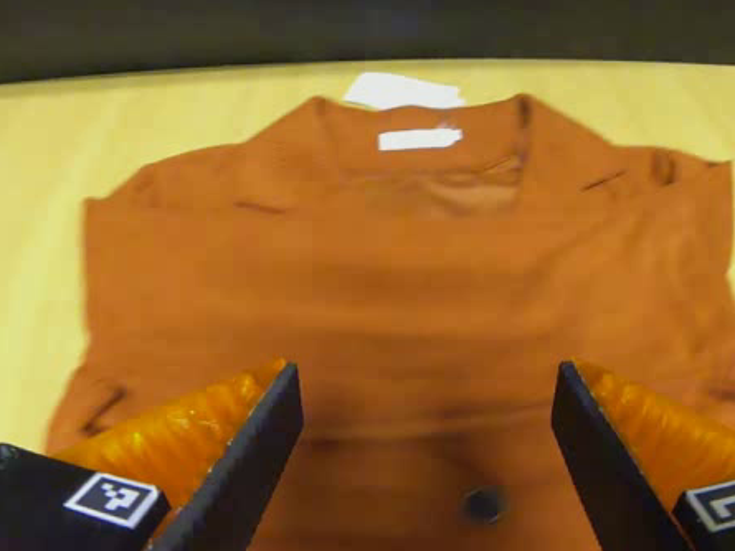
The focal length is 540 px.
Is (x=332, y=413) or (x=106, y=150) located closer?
(x=332, y=413)

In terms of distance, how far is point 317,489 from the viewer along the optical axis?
0.236 metres

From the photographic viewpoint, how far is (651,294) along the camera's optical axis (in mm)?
270

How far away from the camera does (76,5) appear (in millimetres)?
289

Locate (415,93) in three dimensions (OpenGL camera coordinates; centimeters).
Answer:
(3.3, 15.0, -36.2)

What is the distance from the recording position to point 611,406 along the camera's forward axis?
12.1 centimetres

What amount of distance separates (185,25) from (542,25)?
0.264 metres

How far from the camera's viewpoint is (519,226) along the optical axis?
0.304 meters

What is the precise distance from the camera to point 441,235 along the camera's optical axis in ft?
0.986

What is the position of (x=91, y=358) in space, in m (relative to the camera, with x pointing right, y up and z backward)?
(-0.162, -0.063, -0.280)

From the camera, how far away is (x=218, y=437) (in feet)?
0.385

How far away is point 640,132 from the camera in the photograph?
1.123 feet

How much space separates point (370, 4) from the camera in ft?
1.017

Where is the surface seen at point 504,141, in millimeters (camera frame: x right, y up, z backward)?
(91, 100, -331)

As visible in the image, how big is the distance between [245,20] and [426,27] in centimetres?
13.1

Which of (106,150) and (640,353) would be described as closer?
(640,353)

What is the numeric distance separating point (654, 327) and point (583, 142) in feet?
0.492

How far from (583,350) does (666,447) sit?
172mm

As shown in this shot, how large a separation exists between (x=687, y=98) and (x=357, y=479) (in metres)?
0.403

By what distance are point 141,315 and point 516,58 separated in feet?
1.123
